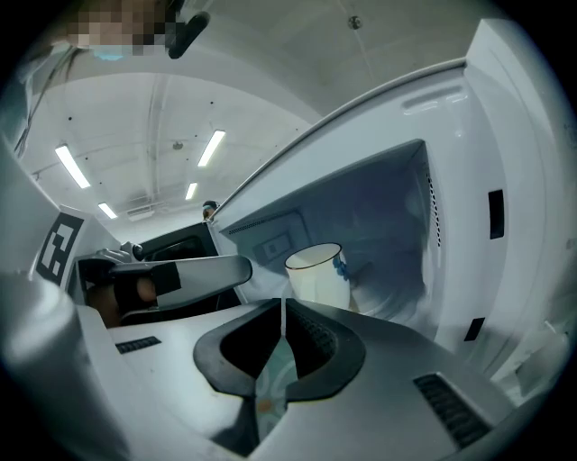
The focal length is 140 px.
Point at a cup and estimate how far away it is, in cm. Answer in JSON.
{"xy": [318, 274], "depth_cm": 13.8}
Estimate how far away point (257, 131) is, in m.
3.325
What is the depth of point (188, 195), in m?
4.046
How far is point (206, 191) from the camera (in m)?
4.700
